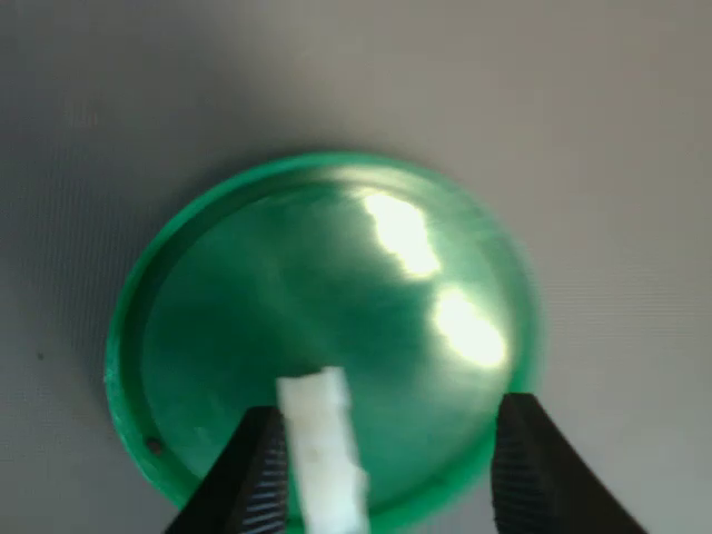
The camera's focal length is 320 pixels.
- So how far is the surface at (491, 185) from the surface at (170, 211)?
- I'd say 13.9 centimeters.
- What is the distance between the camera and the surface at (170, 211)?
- Close to 10.3 centimeters.
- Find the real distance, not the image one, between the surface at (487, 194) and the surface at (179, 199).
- I'd say 13.1 centimeters.
